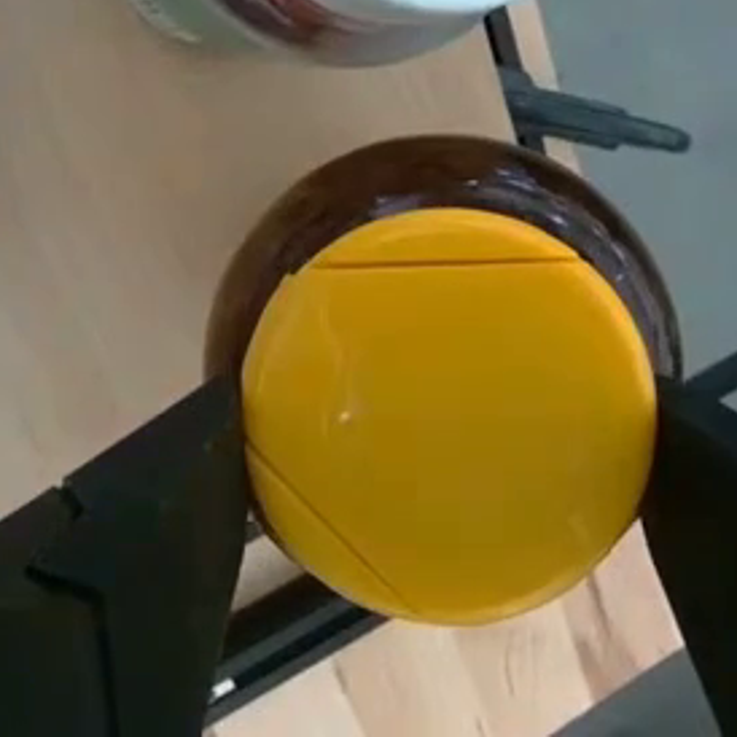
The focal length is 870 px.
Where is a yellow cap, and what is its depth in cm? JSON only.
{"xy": [447, 383], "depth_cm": 9.5}
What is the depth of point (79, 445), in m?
0.223
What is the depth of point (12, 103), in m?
0.199
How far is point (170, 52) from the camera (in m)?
0.210
